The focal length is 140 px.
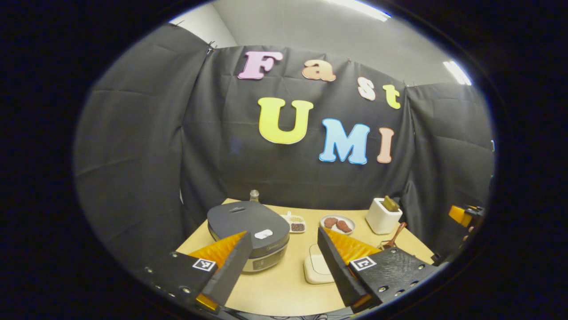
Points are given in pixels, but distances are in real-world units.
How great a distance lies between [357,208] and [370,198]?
0.144 m

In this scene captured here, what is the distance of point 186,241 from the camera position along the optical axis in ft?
1.333

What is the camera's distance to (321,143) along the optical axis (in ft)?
2.948

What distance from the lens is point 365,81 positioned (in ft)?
2.621

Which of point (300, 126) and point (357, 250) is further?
point (300, 126)

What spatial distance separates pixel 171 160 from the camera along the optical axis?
2.347 feet

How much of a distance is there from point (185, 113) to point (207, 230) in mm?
928

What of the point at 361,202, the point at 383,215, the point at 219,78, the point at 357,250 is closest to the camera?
the point at 357,250

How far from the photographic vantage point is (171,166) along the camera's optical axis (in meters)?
0.717

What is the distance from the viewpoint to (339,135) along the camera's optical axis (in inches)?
34.99

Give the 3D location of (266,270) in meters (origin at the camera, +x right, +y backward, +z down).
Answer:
(-0.062, -0.358, 0.426)

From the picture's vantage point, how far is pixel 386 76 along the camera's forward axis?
2.547ft

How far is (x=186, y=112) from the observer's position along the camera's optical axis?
2.694ft

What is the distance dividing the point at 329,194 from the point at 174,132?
1189 millimetres

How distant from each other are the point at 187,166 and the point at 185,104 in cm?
52.0

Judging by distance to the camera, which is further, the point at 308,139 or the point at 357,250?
the point at 308,139

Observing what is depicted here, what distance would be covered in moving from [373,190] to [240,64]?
1524mm

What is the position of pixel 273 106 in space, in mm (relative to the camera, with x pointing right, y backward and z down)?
(-74, -845, -416)

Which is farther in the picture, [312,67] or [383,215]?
[312,67]

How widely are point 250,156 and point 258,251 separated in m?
0.701

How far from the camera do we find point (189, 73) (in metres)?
0.656

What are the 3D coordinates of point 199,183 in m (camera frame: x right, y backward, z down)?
(-0.636, -0.923, 0.173)

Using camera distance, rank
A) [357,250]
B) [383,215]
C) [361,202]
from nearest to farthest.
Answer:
[357,250] → [383,215] → [361,202]
